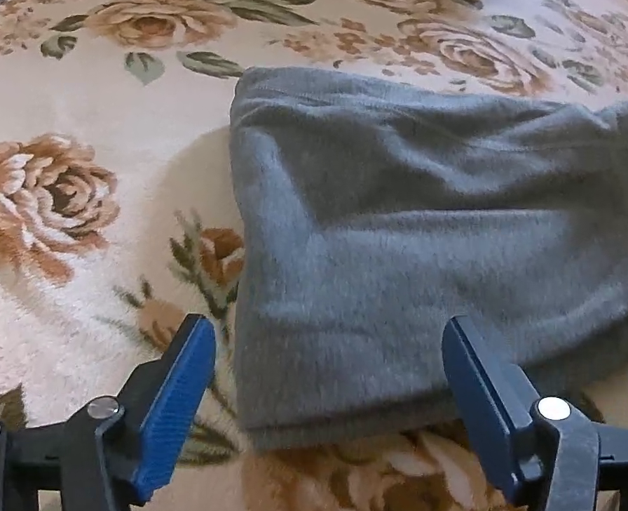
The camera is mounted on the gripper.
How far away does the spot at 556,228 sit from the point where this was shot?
Approx. 9 in.
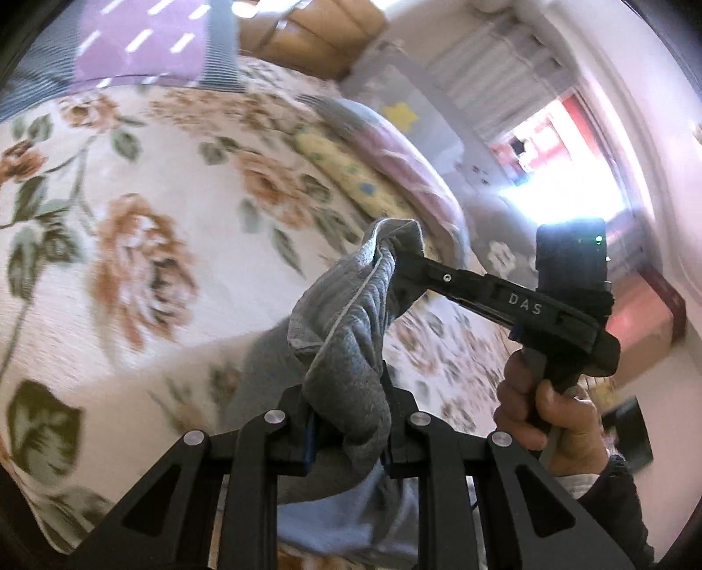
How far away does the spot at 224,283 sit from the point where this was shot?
Approx. 11 in.
